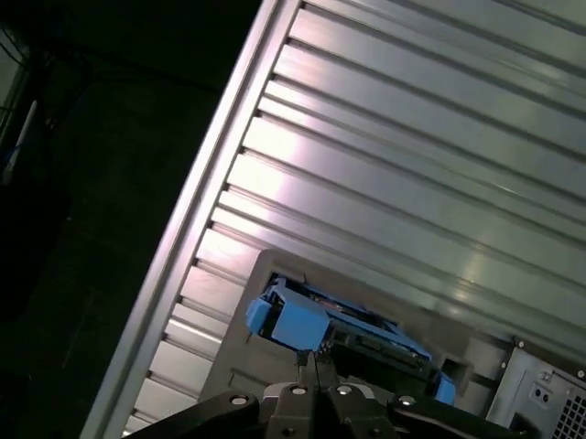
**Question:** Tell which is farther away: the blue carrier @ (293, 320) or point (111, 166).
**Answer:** Point (111, 166).

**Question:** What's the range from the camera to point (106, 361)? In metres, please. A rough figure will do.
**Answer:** 1.16 m.

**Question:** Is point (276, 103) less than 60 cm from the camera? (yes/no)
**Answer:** Yes.

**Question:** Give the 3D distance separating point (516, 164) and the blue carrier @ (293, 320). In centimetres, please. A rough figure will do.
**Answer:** 29 cm.

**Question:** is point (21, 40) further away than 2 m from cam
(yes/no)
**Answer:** No.

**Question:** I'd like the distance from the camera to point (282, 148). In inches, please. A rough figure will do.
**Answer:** 14 in.

